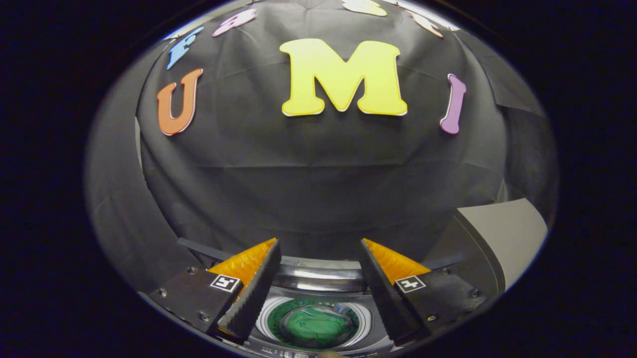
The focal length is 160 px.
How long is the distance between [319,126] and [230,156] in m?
0.30

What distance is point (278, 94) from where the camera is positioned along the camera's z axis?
1.201ft

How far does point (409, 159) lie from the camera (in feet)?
1.52

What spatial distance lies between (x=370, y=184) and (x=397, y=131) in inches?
8.39

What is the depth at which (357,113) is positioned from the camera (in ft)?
1.29

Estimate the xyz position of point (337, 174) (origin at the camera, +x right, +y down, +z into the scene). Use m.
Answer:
(0.043, -0.023, 0.487)

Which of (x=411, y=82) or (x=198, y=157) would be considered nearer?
(x=411, y=82)

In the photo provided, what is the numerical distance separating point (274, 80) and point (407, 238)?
0.89 metres

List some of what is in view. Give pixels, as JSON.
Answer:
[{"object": "washing machine", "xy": [318, 278]}, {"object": "green garment", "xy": [317, 325]}]

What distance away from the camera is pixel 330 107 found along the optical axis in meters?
0.39

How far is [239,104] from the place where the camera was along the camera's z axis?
37.5cm

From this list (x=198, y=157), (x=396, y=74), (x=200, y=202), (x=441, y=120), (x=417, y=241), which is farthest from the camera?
(x=417, y=241)

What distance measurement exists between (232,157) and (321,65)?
0.42 m

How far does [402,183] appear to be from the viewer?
508 mm

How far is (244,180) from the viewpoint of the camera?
0.50 meters

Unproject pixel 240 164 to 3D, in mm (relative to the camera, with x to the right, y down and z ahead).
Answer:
(-267, -62, 469)

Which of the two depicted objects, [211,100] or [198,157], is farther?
[198,157]

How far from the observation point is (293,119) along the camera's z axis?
1.326 ft
